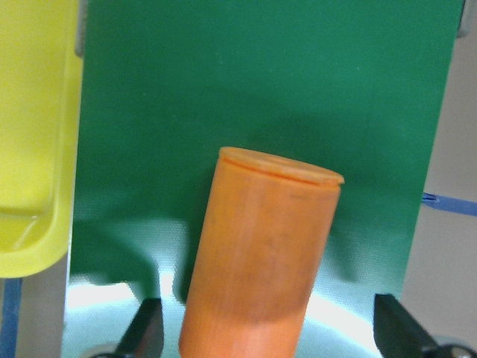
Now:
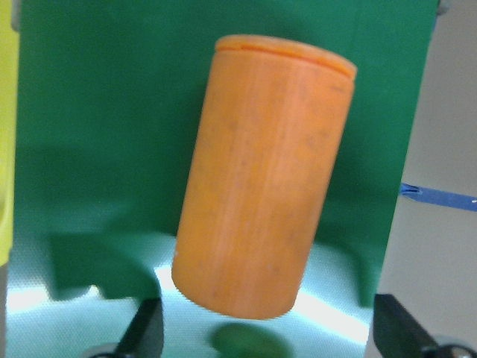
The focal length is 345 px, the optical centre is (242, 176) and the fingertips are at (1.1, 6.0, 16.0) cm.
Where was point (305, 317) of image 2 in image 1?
[316, 318]
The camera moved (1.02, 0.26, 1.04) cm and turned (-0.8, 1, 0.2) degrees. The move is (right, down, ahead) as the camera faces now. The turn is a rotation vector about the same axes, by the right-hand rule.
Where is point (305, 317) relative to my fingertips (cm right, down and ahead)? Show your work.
In image 1: (316, 318)
Lens distortion: small
With the camera's turn undone = (316, 318) rotated by (0.8, -1, -0.2) degrees = (310, 312)
Disparity in x = 310 - 305 = 5 px, too small to triangulate
Depth ≈ 15.1 cm
Right of the camera = (x - centre x) × depth / focal length = (305 - 242) × 15.1 / 345 = 2.8 cm
Down from the camera = (y - centre y) × depth / focal length = (317 - 176) × 15.1 / 345 = 6.2 cm
From the fingertips = (right, down, depth) - fingertips = (2.8, 6.2, 15.1) - (1.1, 6.0, 16.0) = (1.7, 0.2, -0.9) cm
If I closed now, would that point be between the fingertips? yes
